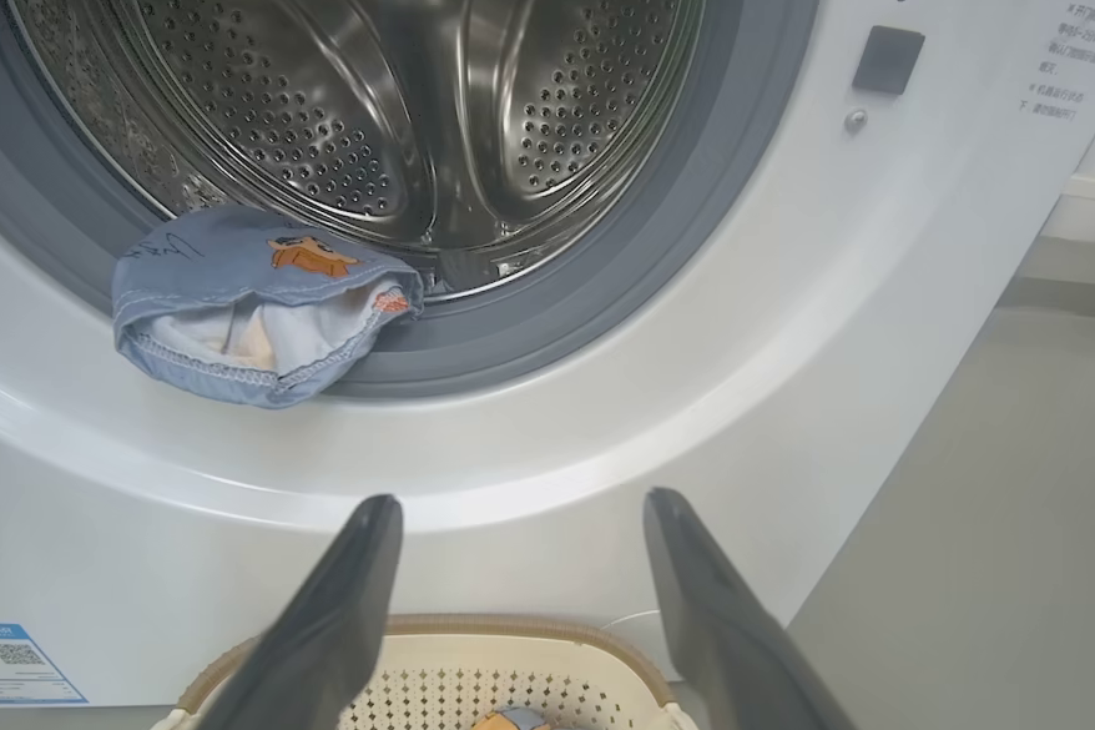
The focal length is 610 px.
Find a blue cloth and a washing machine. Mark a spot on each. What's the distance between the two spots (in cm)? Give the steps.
Blue cloth: pixel (255, 300), depth ≈ 26.2 cm
Washing machine: pixel (709, 169), depth ≈ 23.8 cm
Gap in the image plane ≈ 19.6 cm
Depth gap = 26.2 − 23.8 = 2.4 cm
Distance = √(gap in the image plane² + depth gap²) = √(19.6² + 2.4²) = 19.7 cm
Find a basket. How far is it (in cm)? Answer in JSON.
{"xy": [465, 665], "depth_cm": 39.0}
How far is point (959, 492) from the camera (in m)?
0.695
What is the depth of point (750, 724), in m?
0.064
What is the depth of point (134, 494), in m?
0.286
